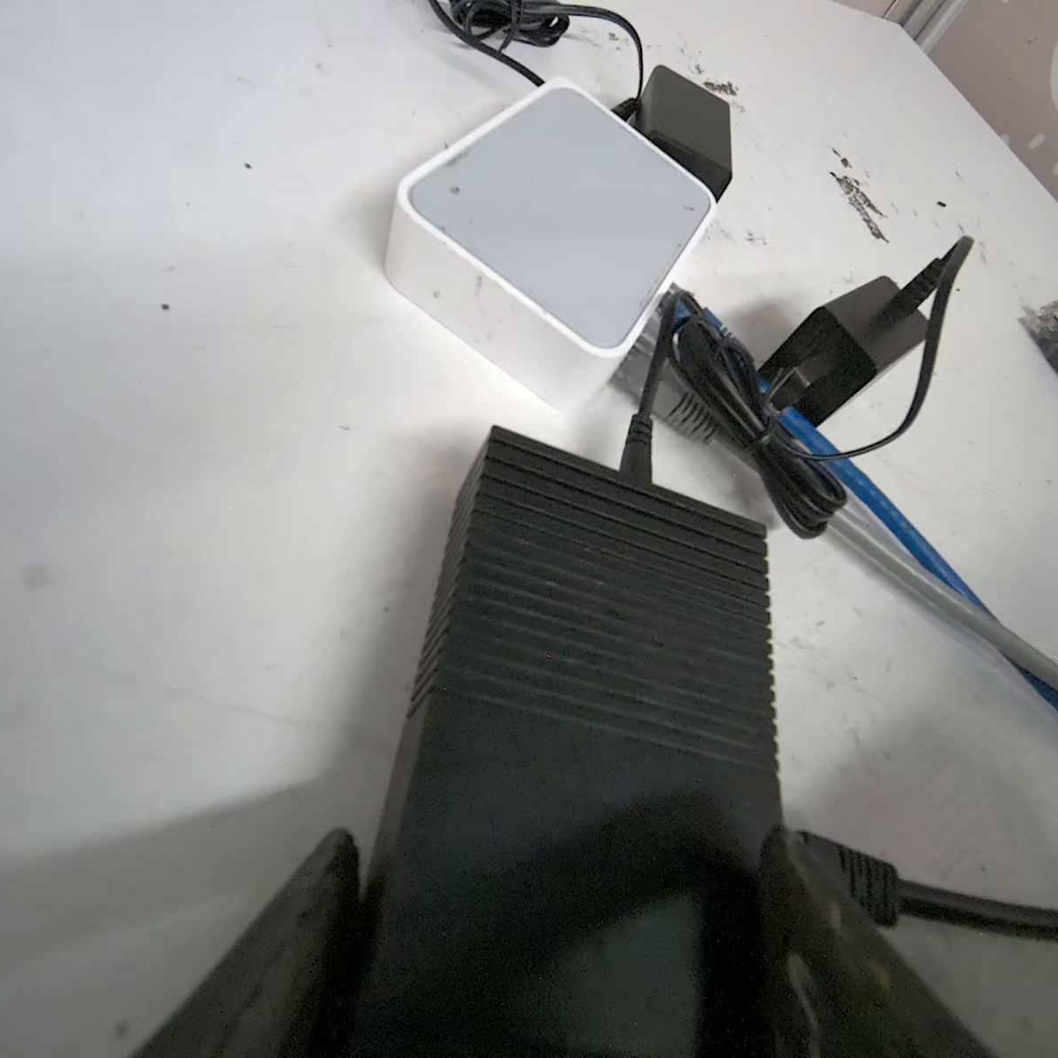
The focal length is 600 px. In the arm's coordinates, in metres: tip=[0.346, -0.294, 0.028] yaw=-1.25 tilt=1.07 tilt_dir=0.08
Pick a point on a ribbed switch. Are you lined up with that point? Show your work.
Ribbed switch: pixel (592, 622)
Where the gripper would land, going straight down: (550, 860)
Offset right in the image ≈ 0.002 m
Offset up in the image ≈ 0.033 m
Image right, in the arm's axes = (cos(yaw), sin(yaw)) = (cos(-1.25), sin(-1.25)) = (0.315, -0.949)
Image up, in the arm's axes = (-sin(yaw), cos(yaw)) = (0.949, 0.315)
Move = offset right * image right + offset up * image up = 0.002 * (0.315, -0.949) + 0.033 * (0.949, 0.315) = (0.032, 0.008) m
Target = tip + move = (0.346, -0.294) + (0.032, 0.008) = (0.378, -0.286) m
Distance to move = sqrt(0.032^2 + 0.008^2) = 0.033 m
Lined up (within 0.02 m)? 0.033 >= 0.02, so no
